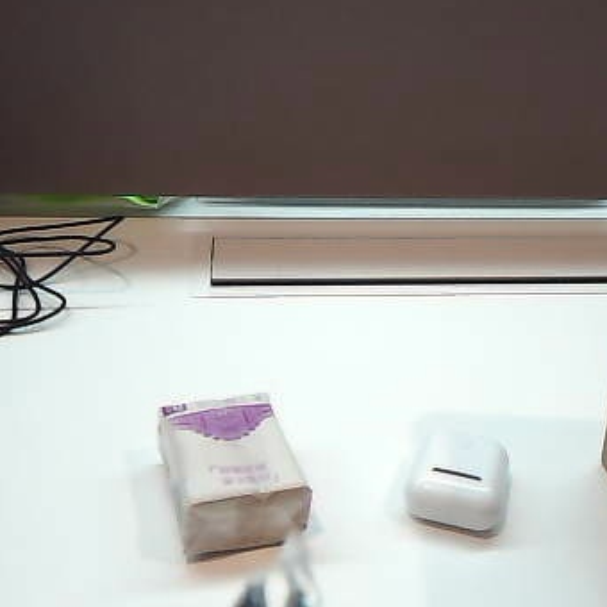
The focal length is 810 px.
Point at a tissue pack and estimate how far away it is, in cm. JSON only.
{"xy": [231, 473], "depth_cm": 32.6}
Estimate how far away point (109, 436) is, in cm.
39.6
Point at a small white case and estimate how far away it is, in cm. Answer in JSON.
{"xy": [461, 481], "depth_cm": 34.4}
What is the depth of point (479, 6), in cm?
59.8
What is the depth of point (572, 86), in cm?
63.7
